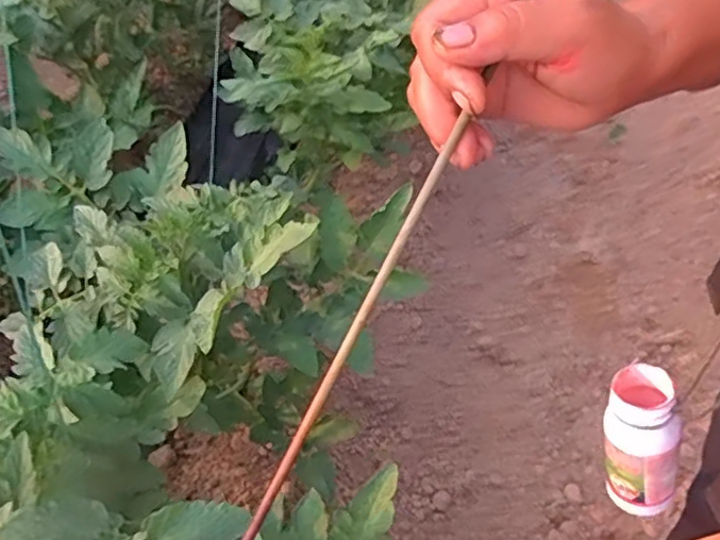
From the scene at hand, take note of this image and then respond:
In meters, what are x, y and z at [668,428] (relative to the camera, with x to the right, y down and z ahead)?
(0.186, 0.096, 0.397)

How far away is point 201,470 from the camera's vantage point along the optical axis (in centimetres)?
104.6

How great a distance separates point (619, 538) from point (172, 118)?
1352mm

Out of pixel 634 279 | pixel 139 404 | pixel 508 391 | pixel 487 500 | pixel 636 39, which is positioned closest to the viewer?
pixel 636 39

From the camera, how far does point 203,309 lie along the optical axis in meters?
0.64

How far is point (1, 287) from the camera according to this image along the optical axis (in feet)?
3.81

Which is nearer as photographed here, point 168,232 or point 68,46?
point 168,232

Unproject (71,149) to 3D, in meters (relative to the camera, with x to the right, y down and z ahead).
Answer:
(-0.342, -0.143, 0.800)

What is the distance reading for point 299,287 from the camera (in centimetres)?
87.7

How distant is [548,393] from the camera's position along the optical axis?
1.33 m

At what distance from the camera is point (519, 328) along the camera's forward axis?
4.669 ft

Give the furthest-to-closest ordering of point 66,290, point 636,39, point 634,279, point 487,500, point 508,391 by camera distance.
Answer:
1. point 634,279
2. point 508,391
3. point 487,500
4. point 66,290
5. point 636,39

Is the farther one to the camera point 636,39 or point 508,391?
point 508,391

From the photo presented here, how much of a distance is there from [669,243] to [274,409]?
43.99 inches

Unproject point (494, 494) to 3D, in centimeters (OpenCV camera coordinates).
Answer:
(23.8, 39.9, 117.2)

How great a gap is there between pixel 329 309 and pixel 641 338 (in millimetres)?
873

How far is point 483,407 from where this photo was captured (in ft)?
4.20

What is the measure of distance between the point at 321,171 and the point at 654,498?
3.106ft

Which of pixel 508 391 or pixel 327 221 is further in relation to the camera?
pixel 508 391

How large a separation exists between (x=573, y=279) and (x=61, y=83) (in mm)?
1527

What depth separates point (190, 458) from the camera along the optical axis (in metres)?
1.06

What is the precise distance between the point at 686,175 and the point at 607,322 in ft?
1.63

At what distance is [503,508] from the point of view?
1.16m
